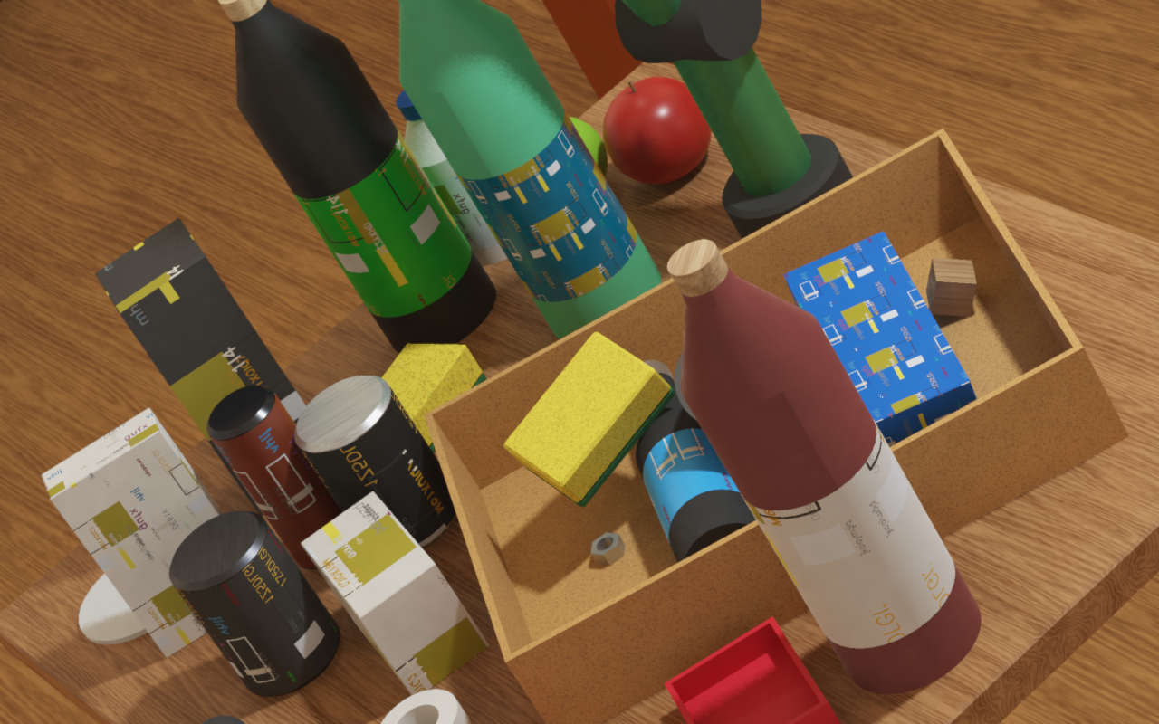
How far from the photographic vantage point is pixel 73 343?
4.754 meters

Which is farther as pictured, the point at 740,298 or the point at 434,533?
the point at 434,533

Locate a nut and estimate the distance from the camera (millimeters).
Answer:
[608, 548], 2459 millimeters

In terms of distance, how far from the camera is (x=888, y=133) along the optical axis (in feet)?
13.937

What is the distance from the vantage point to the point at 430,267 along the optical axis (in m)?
2.728

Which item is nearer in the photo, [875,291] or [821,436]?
[821,436]

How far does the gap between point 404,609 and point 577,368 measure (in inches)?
7.66

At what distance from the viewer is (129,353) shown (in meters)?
4.669

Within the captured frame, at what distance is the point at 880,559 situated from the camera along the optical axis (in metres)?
2.181

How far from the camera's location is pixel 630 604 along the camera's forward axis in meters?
2.308

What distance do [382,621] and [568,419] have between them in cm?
17.7

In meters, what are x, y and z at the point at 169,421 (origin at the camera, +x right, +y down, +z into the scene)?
(-0.488, 0.071, 4.501)

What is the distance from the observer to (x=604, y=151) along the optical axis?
9.226 ft

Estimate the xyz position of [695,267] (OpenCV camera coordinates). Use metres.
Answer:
(0.064, -0.052, 2.095)

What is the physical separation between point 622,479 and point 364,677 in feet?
0.712

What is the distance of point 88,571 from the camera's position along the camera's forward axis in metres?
2.758

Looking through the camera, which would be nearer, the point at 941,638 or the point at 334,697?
the point at 941,638

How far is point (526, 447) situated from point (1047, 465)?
1.143ft
